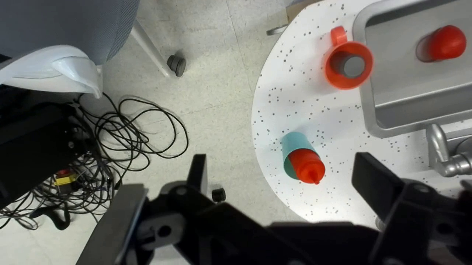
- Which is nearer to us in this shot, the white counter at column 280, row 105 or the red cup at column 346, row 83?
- The red cup is closer.
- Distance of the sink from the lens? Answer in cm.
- 37.6 centimeters from the camera.
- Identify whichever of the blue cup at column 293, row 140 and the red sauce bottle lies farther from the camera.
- That's the blue cup.
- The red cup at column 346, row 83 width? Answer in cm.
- Somewhere near 5.8 centimeters.
